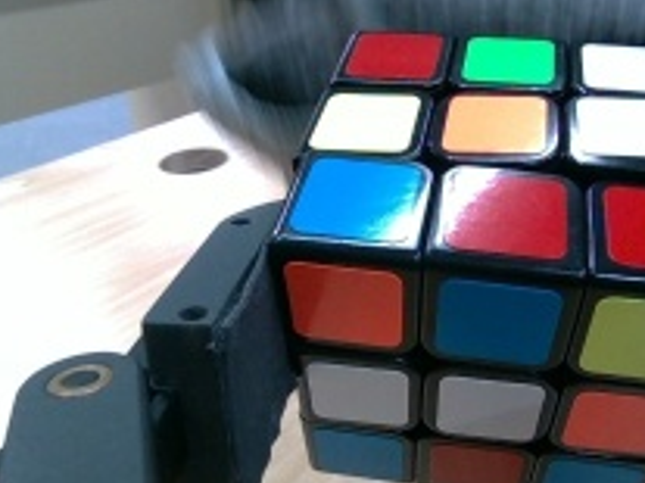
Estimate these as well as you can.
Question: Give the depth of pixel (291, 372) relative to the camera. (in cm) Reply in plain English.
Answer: The estimated depth of pixel (291, 372) from the camera is 10.3 centimeters.

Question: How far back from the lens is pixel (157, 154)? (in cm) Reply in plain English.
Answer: In this image, the depth of pixel (157, 154) is roughly 52.2 centimeters.

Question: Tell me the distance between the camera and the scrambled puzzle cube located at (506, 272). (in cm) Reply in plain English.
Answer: Looking through the camera, the scrambled puzzle cube located at (506, 272) is about 8.2 centimeters away.

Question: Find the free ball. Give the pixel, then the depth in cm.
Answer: This photo doesn't show any free ball.

